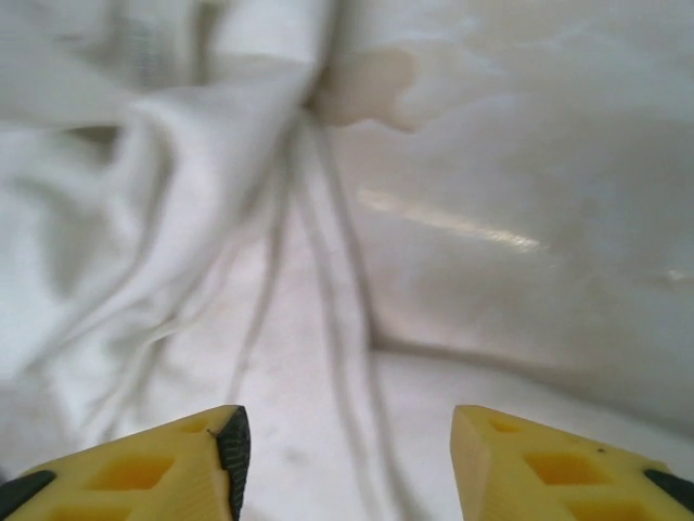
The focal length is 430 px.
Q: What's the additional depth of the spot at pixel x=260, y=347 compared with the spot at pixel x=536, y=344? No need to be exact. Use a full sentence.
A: Relative to the spot at pixel x=536, y=344, the spot at pixel x=260, y=347 is further back by 50 millimetres.
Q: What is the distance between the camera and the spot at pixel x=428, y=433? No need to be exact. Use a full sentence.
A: The depth of the spot at pixel x=428, y=433 is 137 millimetres.
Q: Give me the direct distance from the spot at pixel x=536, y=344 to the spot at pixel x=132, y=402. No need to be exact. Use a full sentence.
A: The spot at pixel x=536, y=344 and the spot at pixel x=132, y=402 are 191 millimetres apart.
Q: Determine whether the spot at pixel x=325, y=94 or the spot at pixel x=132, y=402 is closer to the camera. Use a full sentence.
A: Between the spot at pixel x=325, y=94 and the spot at pixel x=132, y=402, the lens is nearest to the spot at pixel x=325, y=94.
